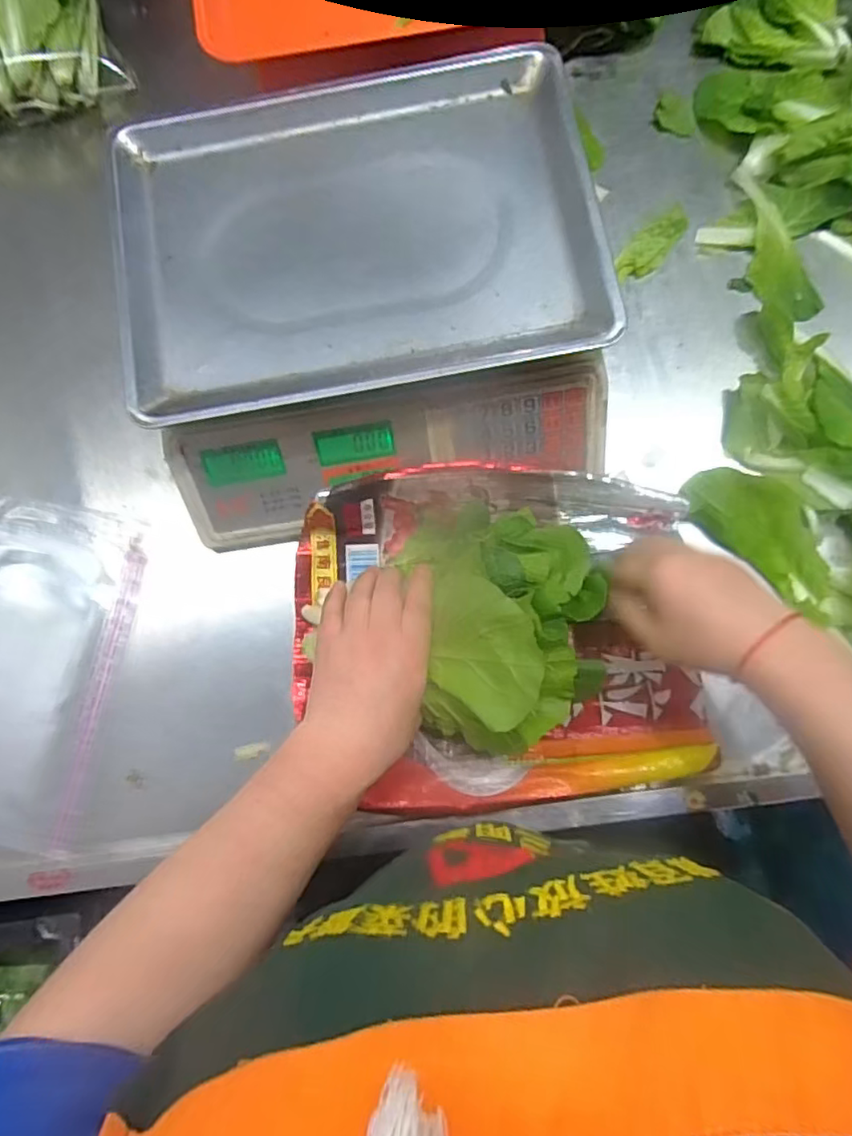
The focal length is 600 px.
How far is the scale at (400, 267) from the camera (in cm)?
47.1
